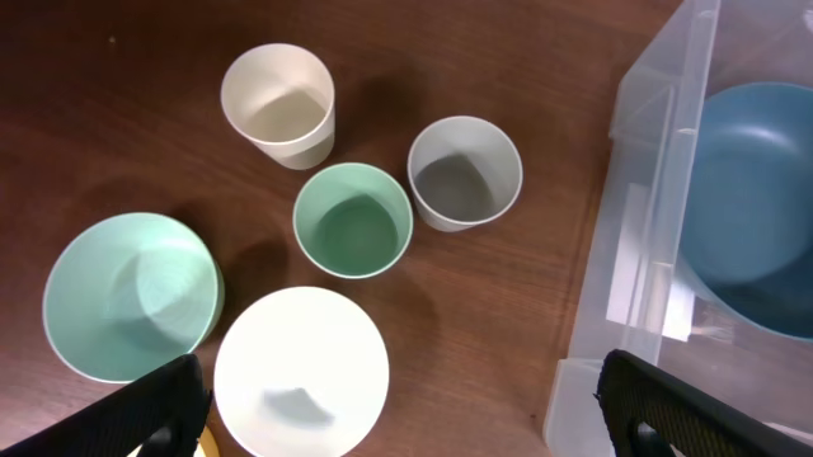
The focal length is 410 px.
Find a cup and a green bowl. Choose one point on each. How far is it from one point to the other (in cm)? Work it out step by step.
Cup: pixel (277, 94), depth ≈ 33.4 cm
Green bowl: pixel (134, 287), depth ≈ 33.4 cm
Gap in the image plane ≈ 19.6 cm
Depth gap = 33.4 - 33.4 = 0.0 cm
Total distance = sqrt(gap in the image plane^2 + depth gap^2) = sqrt(19.6^2 + 0.0^2) = 19.6 cm
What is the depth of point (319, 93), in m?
0.323
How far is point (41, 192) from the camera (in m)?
0.350
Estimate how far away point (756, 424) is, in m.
0.062
